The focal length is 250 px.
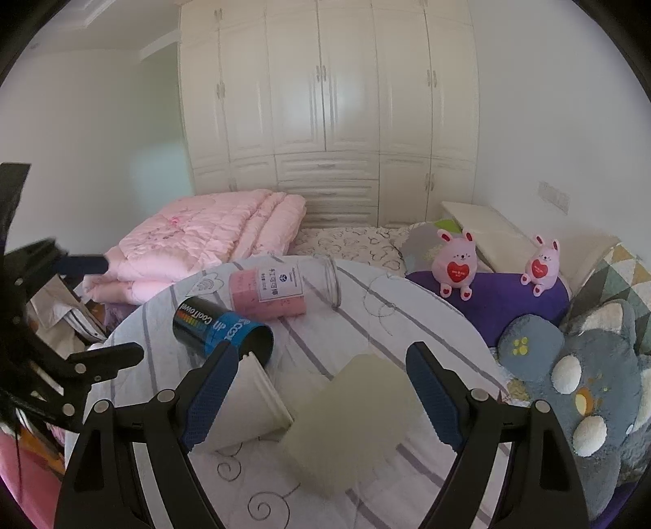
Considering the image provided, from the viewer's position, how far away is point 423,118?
1438 mm

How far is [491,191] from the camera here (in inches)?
53.87

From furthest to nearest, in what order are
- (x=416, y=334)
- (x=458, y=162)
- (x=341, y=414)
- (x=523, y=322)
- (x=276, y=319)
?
(x=458, y=162), (x=523, y=322), (x=276, y=319), (x=416, y=334), (x=341, y=414)

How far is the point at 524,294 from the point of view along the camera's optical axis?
52.4cm

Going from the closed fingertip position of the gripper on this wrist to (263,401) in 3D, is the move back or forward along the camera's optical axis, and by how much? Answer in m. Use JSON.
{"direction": "forward", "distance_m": 0.036}

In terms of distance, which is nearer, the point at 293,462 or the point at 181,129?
the point at 293,462

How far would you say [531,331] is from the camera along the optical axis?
1.532 ft

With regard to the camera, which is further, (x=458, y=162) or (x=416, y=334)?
(x=458, y=162)

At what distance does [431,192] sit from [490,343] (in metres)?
1.49

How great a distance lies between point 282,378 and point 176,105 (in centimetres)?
383.5

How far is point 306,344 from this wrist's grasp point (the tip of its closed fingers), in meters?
0.16

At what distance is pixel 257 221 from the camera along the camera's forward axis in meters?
1.16

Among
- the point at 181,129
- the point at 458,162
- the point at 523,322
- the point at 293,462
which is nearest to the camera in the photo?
the point at 293,462

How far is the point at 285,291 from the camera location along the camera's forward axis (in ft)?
0.96

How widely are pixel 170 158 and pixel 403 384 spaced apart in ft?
11.69

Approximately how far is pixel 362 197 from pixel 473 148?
1002 mm

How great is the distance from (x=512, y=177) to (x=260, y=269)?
5.152 feet

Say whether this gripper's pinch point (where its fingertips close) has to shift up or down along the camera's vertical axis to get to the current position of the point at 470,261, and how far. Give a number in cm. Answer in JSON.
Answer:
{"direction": "up", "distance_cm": 7.9}

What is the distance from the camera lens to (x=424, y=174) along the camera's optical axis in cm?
167.8

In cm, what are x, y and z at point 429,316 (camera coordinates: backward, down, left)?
(-30.5, 4.8, -14.0)

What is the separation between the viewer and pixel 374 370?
0.17 meters

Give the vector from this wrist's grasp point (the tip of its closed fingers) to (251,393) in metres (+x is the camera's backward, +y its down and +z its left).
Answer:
(-0.038, 0.048, 0.052)

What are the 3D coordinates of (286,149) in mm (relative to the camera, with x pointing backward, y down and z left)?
(-1715, -987, 267)

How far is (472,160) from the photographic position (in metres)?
1.53

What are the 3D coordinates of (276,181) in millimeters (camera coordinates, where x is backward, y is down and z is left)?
(-1868, -778, 356)

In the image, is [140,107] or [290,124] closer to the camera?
[290,124]

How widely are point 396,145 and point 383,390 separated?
1.85m
